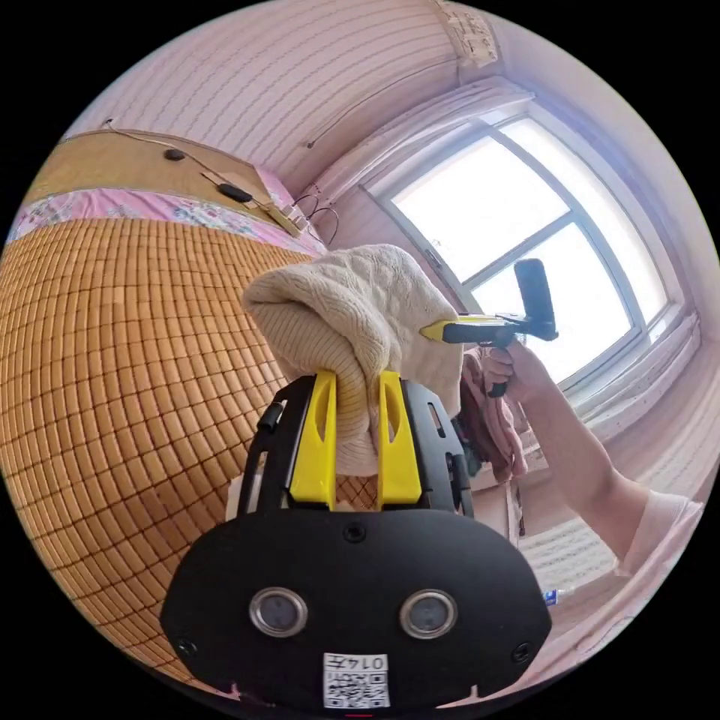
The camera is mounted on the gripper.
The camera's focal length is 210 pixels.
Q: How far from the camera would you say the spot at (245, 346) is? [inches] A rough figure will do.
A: About 14 in from the camera.
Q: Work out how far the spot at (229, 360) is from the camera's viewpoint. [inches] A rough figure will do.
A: The depth is 13 in.
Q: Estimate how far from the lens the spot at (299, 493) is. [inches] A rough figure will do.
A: Somewhere near 2 in.
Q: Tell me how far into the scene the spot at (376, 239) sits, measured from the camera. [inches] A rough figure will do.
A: Maybe 53 in.
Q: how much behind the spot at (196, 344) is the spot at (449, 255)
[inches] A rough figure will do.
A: Close to 39 in.
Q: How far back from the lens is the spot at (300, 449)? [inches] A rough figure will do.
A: It's about 3 in away.
